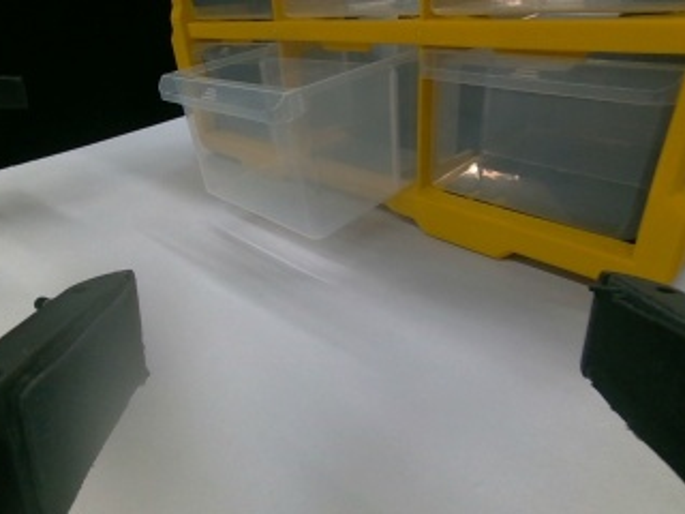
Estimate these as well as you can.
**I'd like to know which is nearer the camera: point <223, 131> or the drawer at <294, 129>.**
the drawer at <294, 129>

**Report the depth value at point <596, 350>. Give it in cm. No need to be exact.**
around 9 cm

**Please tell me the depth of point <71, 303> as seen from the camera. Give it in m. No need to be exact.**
around 0.08 m

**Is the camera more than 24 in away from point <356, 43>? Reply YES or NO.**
NO

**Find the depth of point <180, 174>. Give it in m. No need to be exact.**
around 0.42 m

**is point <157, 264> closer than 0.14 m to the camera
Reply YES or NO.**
NO

